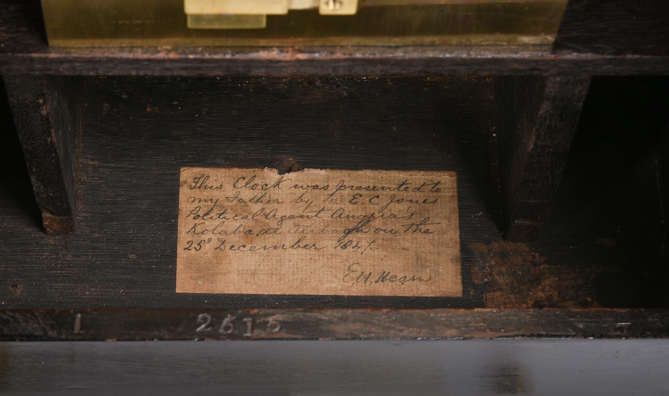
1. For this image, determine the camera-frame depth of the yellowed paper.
Approx. 41.5 centimetres
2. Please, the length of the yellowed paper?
Approx. 10.3 centimetres
